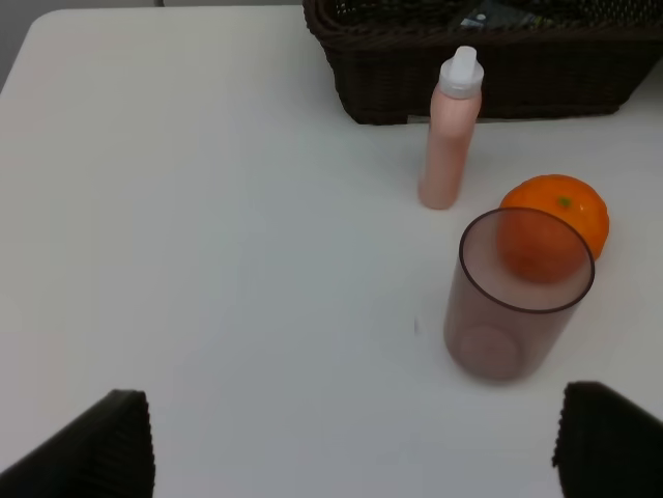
the spot at pixel (327, 430) → the spot at pixel (209, 71) length (cm): 35.1
the spot at pixel (554, 46) camera range (cm): 46.3
the spot at pixel (327, 430) distance from lens (cm): 38.5
farther from camera (the spot at pixel (209, 71) vs the spot at pixel (440, 368)): spot at pixel (209, 71)
estimated depth of the spot at pixel (272, 328) (cm): 42.6
the spot at pixel (458, 281) distance from viewpoint (cm): 34.3
